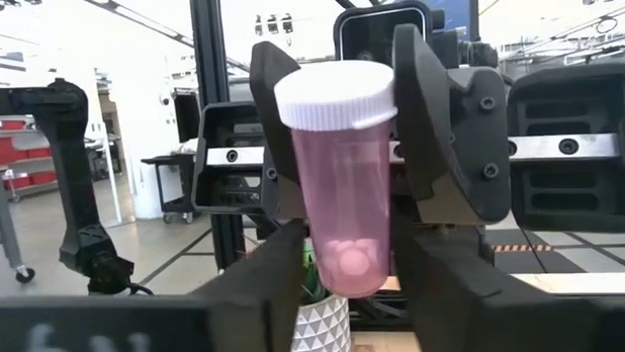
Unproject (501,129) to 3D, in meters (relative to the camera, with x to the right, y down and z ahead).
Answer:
(0.066, -0.016, 0.113)

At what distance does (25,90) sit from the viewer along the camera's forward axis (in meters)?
0.476

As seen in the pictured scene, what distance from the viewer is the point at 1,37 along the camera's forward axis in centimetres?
383.0

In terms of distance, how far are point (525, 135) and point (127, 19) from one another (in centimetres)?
473.6

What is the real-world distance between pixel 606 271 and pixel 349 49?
115.73 inches

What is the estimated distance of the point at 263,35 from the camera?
4798 mm

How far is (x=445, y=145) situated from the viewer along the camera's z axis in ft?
0.282

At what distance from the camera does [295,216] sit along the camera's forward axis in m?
0.126

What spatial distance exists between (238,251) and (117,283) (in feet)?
0.801

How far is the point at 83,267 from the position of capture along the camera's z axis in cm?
54.2

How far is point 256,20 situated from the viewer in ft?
15.607

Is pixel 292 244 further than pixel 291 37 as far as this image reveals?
No

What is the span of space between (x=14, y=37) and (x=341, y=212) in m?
5.454

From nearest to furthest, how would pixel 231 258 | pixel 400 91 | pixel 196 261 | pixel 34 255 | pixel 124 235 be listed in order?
pixel 400 91 → pixel 231 258 → pixel 196 261 → pixel 34 255 → pixel 124 235

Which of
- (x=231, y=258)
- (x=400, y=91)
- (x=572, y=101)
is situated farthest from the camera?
(x=231, y=258)

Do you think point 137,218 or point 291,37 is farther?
point 291,37

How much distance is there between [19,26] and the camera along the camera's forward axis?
3.874 m

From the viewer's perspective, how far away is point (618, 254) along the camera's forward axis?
2424mm

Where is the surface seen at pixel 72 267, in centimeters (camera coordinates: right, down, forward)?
(-40.2, 15.3, 54.8)

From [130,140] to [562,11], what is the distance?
5.780 m

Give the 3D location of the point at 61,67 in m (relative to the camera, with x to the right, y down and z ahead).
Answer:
(-3.003, -1.299, 3.914)

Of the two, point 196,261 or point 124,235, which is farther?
point 124,235

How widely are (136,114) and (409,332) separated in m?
4.241
